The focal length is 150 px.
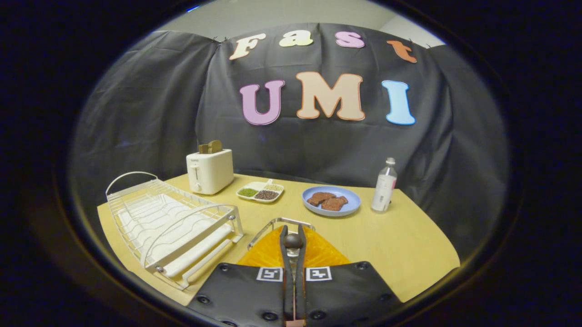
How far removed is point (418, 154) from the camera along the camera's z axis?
598 millimetres

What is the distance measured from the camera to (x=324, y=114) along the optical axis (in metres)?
0.730

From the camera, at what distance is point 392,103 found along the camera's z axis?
0.602 metres

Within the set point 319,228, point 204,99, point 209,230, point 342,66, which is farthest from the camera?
point 204,99

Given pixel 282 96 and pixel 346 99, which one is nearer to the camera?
pixel 346 99

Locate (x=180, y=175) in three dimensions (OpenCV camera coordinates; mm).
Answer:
(-821, 46, 851)

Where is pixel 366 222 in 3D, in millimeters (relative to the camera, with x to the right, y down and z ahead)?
(207, 172, 361)

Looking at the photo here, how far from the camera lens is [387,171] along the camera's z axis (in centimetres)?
39.7

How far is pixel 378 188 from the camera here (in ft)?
1.366

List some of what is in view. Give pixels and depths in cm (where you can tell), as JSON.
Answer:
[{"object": "orange basket", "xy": [318, 252], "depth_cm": 8.9}, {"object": "spoon", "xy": [293, 241], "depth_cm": 10.6}, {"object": "blue plate", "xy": [350, 206]}]

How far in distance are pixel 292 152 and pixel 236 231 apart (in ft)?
2.000

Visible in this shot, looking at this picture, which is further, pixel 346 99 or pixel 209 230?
pixel 346 99

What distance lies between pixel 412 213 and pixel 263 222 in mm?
484

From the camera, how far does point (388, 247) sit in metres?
0.246

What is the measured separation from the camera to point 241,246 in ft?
0.896

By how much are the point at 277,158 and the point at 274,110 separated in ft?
1.058

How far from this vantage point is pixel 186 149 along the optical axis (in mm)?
886

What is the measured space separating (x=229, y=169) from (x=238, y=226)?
0.401 m
